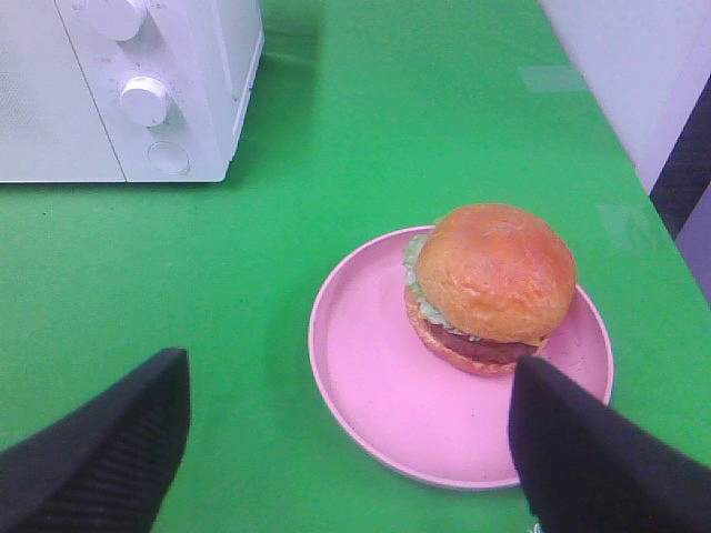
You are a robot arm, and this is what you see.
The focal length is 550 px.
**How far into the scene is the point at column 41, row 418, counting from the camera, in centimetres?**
37.9 cm

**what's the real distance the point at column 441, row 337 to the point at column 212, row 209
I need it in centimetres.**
25.3 cm

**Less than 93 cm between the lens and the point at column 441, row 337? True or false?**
true

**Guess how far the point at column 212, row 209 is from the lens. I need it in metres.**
0.515 m

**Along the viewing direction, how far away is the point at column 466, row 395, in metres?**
0.383 m

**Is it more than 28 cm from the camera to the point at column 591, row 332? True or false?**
true

